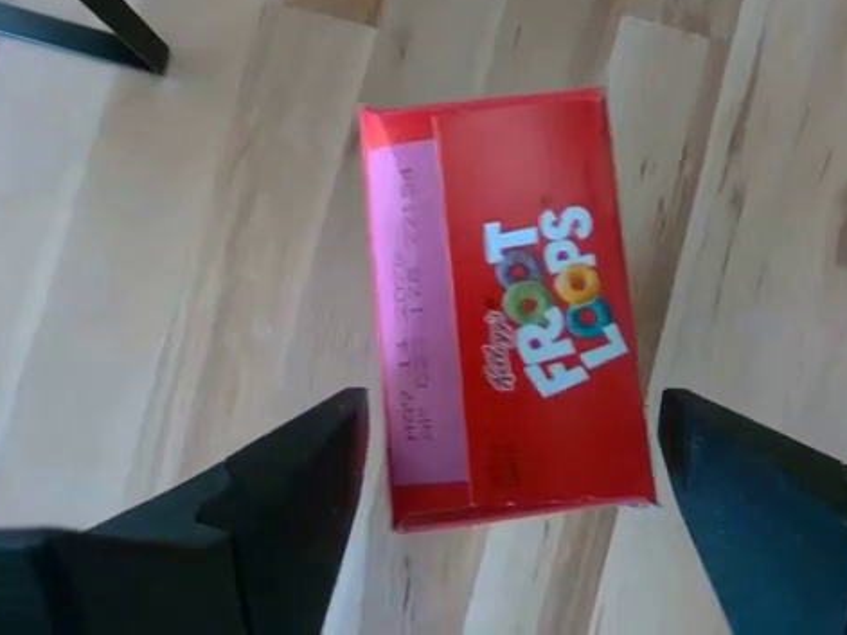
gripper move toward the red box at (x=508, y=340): 0.2in left, then 0.8in up, then 0.4in back
